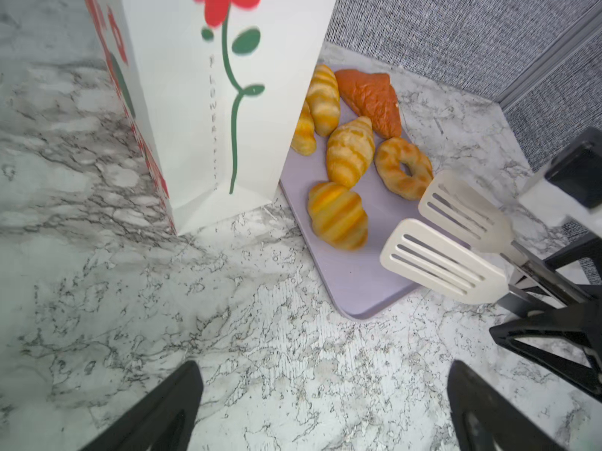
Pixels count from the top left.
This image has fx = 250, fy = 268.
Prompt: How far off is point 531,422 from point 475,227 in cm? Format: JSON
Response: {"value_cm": 21.2}

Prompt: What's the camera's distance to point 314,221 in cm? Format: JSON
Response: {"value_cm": 30.6}

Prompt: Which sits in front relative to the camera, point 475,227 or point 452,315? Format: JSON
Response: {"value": "point 475,227"}

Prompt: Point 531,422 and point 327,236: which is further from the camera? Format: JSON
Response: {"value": "point 327,236"}

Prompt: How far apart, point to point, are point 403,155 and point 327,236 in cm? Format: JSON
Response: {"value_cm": 21.2}

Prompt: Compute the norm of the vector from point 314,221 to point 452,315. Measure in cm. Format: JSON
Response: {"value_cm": 23.0}

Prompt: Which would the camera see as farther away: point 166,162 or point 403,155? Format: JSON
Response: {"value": "point 403,155"}

